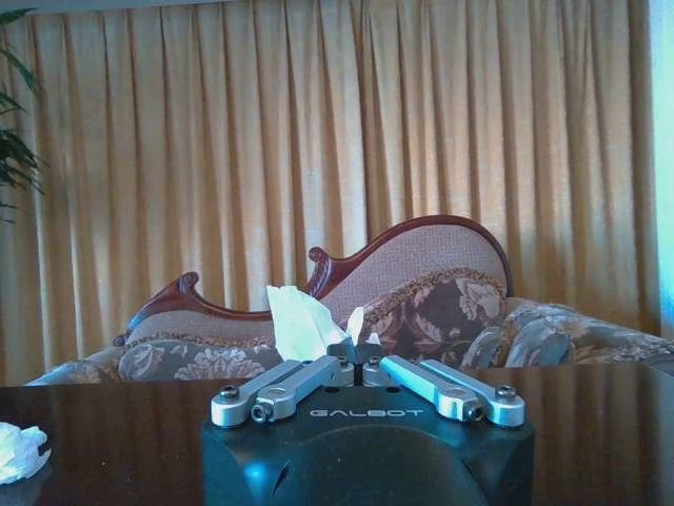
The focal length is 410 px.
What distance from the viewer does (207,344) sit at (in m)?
1.572

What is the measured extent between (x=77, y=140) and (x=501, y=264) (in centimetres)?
233.9

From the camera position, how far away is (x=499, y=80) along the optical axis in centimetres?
227.1

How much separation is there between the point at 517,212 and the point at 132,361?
2027 millimetres

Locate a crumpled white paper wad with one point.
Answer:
[297,324]

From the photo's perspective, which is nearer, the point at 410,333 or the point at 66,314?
the point at 410,333

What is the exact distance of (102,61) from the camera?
230.2cm

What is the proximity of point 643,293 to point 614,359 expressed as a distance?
172.6 centimetres

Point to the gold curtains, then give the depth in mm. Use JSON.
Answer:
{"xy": [317, 158], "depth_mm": 2276}

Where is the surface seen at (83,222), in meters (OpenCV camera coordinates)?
(-1.421, -0.185, 2.329)

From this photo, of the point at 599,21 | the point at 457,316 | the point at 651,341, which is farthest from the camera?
the point at 599,21

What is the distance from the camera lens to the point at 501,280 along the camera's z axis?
170.2 cm

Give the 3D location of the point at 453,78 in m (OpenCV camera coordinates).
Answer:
(0.671, -0.987, 2.286)

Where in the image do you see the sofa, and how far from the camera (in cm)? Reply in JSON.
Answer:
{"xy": [421, 306], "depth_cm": 147.7}

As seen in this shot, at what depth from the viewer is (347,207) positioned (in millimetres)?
2266

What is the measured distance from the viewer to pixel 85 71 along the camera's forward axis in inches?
90.73

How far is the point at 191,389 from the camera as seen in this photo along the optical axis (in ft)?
1.807

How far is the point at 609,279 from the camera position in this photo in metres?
2.277

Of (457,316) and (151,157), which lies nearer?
(457,316)

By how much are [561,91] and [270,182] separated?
5.549ft
